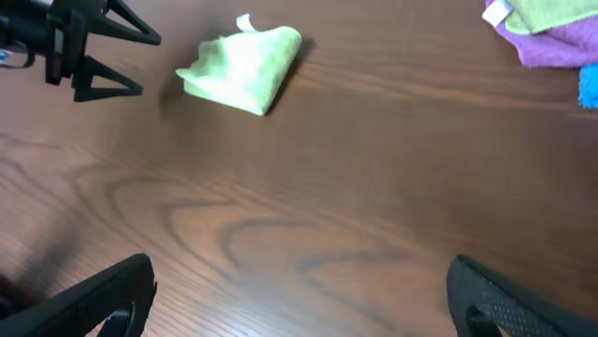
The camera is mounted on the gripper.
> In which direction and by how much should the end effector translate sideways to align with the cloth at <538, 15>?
0.26 m to the right, more or less.
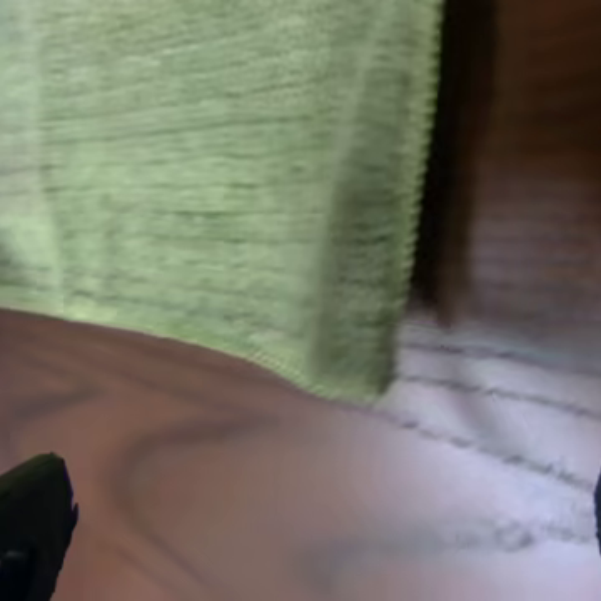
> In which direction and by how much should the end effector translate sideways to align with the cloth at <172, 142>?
0.04 m to the left, more or less.
